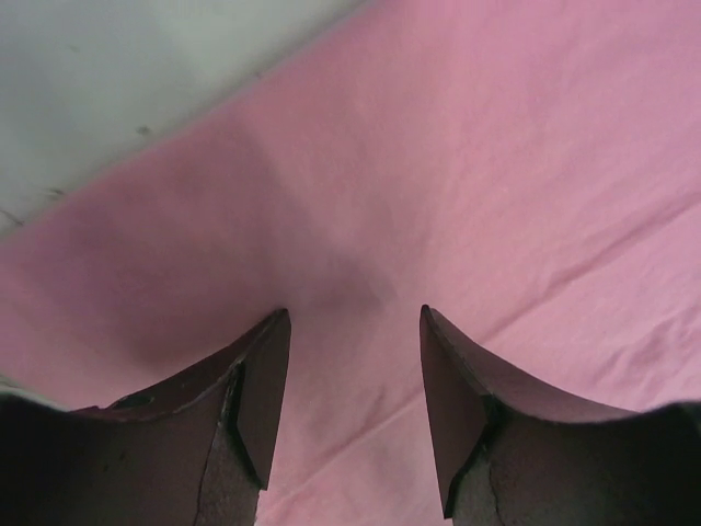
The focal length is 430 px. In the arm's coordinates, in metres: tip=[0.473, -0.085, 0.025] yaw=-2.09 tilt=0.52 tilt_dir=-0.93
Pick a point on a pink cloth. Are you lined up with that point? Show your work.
Pink cloth: at (480, 159)
Going straight down, the gripper lands at: (344, 301)
Gap right in the picture ≈ 0.050 m
Gap up in the picture ≈ 0.050 m
Picture right, in the arm's axes = (cos(yaw), sin(yaw)) = (cos(-2.09), sin(-2.09)) = (-0.496, -0.868)
Picture up, in the arm's axes = (-sin(yaw), cos(yaw)) = (0.868, -0.496)
Move = gap right × picture right + gap up × picture up = 0.050 × (-0.496, -0.868) + 0.050 × (0.868, -0.496) = (0.019, -0.068) m
Target = tip + move = (0.473, -0.085) + (0.019, -0.068) = (0.492, -0.153) m
Distance to move = √(0.019² + (-0.068)²) = 0.071 m
Lined up (within 0.02 m)? 0.071 ≥ 0.02, so no
